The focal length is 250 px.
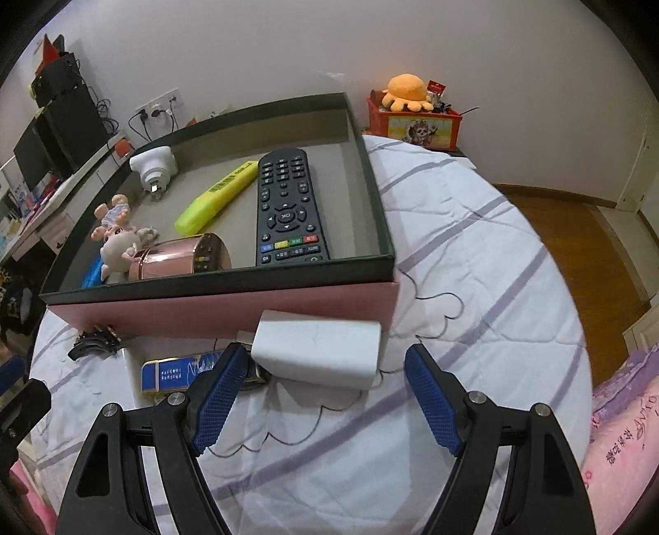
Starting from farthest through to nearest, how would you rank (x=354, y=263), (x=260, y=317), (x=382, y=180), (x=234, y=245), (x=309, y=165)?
(x=309, y=165)
(x=382, y=180)
(x=234, y=245)
(x=260, y=317)
(x=354, y=263)

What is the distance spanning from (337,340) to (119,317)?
0.463 ft

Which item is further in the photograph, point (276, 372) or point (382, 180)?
point (382, 180)

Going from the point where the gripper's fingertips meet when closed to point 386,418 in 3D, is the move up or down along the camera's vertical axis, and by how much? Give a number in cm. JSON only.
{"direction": "down", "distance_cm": 2.7}

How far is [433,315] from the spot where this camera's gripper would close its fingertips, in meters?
0.061

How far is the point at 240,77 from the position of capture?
718 mm

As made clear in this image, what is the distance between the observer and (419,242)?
16.0 centimetres

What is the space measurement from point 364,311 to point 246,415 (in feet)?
0.260

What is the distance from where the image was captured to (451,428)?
6.1cm

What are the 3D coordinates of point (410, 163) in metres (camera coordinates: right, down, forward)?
(0.081, -0.113, 0.213)

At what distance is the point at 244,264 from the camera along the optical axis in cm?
16.5

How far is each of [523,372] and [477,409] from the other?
0.073 meters

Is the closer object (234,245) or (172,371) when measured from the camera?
(172,371)

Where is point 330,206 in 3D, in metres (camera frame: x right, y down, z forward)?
(0.003, -0.058, 0.188)

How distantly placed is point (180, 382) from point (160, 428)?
66 millimetres

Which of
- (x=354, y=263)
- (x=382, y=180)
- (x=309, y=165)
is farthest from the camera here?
(x=309, y=165)

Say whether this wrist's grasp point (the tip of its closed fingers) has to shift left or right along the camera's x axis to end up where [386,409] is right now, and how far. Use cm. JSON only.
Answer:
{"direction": "right", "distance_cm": 2.7}

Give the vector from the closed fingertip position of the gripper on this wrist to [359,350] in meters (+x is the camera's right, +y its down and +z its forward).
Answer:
(0.012, -0.011, -0.036)

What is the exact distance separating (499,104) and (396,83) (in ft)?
2.035

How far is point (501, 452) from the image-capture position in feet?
0.267

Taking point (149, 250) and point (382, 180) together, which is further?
point (382, 180)

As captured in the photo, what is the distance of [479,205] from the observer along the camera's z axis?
0.175 m

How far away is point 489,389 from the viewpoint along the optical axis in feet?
0.335

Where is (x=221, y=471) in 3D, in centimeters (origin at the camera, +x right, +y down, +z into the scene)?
(-5.3, 9.6, 9.5)

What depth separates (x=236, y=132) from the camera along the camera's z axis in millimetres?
242

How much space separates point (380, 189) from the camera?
19.5 centimetres
